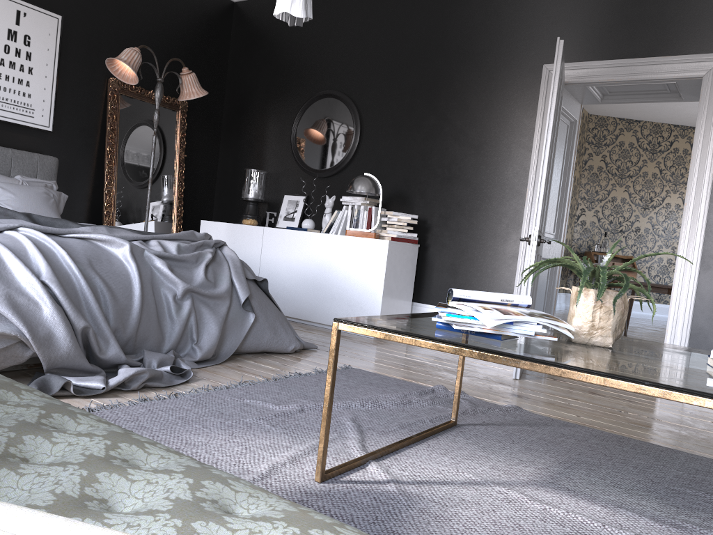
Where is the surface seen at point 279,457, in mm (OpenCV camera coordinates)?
(-283, 653, 2272)

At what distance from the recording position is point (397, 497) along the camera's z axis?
2.04m

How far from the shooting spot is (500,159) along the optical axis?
217 inches

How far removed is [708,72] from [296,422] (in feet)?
13.4

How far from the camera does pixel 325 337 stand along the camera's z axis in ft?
17.3

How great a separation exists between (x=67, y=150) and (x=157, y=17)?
180cm

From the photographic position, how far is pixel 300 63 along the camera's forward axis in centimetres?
681

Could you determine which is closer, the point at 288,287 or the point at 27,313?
the point at 27,313

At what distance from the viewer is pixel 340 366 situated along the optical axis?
4.12 m

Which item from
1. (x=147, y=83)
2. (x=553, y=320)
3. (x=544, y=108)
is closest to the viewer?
(x=553, y=320)

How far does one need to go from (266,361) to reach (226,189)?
12.9ft

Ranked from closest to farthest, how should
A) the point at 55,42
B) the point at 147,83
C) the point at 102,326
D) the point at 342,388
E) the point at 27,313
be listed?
the point at 27,313
the point at 102,326
the point at 342,388
the point at 55,42
the point at 147,83

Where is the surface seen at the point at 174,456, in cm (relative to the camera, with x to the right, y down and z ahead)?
(-31, 30, 104)

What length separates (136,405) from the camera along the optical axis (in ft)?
8.86

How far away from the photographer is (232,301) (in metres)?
4.00

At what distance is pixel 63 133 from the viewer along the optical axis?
5.87 metres

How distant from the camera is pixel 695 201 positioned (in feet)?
15.3

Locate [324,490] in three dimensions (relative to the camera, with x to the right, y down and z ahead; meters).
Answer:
(-0.10, 0.69, 2.02)

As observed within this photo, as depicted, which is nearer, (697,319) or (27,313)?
(27,313)

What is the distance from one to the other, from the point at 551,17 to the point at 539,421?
369 centimetres

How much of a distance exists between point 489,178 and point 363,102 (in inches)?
64.8

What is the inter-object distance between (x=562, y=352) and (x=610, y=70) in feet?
13.0

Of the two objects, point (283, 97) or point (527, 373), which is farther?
point (283, 97)
